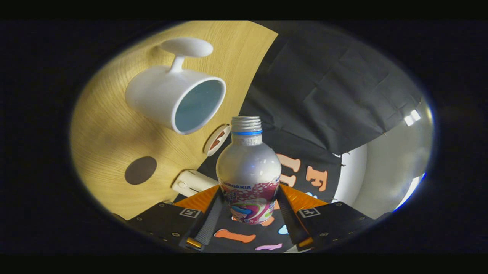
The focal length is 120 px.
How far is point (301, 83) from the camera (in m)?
0.610
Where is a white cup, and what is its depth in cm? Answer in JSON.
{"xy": [175, 94], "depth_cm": 7.5}
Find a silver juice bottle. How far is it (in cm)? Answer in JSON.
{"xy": [248, 162], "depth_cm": 10.2}
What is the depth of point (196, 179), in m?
0.443
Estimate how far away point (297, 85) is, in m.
0.628
